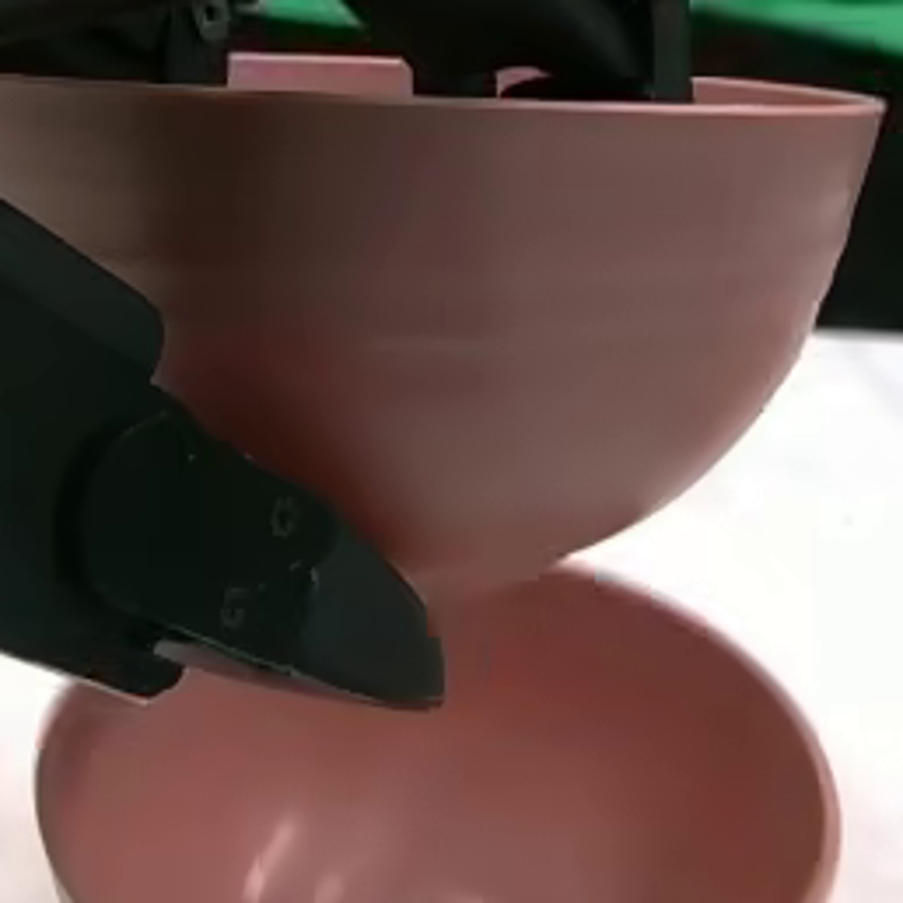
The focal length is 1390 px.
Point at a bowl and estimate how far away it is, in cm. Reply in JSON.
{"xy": [558, 876], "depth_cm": 25.2}
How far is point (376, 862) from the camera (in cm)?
25.5
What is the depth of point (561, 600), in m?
0.257
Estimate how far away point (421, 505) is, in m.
0.131
